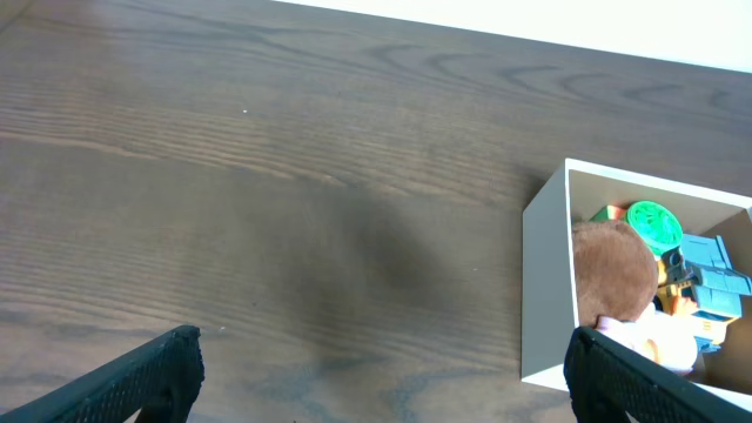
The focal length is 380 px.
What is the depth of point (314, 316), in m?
0.360
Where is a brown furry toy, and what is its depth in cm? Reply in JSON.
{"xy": [615, 262], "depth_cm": 31.0}
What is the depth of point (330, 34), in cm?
58.4
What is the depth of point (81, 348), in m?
0.327
